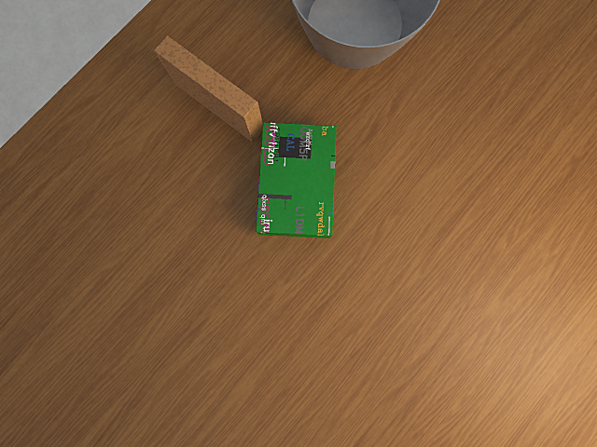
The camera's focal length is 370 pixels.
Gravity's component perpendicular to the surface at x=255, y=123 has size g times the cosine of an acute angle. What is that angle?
90°

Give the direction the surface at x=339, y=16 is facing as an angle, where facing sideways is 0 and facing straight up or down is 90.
90°

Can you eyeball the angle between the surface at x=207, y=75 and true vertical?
90°

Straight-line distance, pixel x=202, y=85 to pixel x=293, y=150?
12.2cm

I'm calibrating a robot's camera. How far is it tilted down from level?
82°

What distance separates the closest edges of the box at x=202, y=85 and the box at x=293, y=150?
0.4cm

